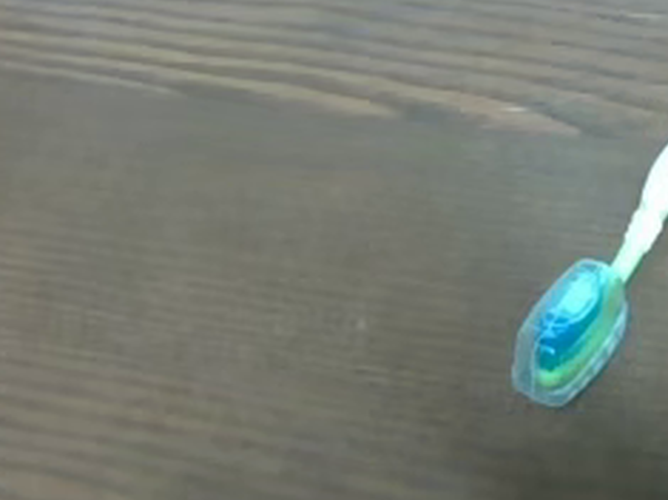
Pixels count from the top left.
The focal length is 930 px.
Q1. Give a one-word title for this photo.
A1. Toothbrush

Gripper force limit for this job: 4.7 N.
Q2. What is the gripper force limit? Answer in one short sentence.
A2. The gripper force limit is 4.7 N.

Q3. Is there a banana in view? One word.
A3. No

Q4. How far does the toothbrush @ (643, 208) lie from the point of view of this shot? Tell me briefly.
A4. About 267 millimetres.

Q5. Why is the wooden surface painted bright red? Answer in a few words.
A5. It isn't red; it's brown.

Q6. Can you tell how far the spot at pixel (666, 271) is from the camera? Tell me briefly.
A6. 255 millimetres.

